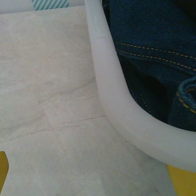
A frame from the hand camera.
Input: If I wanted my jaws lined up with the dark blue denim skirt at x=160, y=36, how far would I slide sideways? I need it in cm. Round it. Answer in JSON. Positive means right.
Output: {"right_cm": 5}
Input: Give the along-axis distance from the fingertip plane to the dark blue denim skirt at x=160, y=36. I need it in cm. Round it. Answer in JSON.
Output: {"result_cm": 4}
